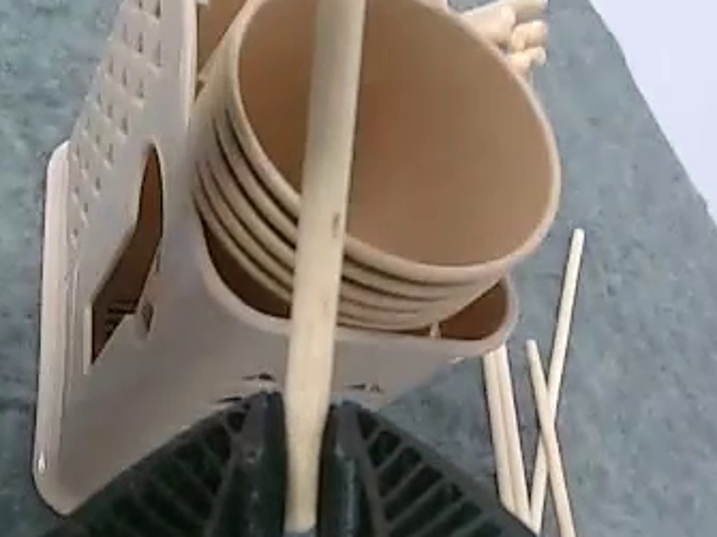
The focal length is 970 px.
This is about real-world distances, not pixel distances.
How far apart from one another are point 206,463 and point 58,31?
333 mm

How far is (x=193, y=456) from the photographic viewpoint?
0.386ft

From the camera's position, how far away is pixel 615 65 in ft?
2.060

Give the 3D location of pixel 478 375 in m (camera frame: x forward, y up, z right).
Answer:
(0.447, -0.049, 0.055)

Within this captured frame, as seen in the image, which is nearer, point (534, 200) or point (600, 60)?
point (534, 200)

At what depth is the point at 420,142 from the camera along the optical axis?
0.244 metres

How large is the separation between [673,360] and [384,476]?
1.424 feet

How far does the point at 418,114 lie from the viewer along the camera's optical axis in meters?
0.241

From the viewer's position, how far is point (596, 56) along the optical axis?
0.621m

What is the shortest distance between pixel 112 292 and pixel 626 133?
1.324 ft

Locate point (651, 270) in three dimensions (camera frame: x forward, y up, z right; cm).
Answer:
(54.5, -0.1, 16.4)

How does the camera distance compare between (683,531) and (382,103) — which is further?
(683,531)

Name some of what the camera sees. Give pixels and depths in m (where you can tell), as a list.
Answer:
- basket (138, 105)
- stacked cups (426, 150): 0.244 m

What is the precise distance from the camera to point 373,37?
22.8 cm

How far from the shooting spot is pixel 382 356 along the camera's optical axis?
0.207 metres

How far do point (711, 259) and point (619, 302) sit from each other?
93mm

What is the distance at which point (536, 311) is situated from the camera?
0.484m

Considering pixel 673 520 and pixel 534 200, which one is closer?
pixel 534 200
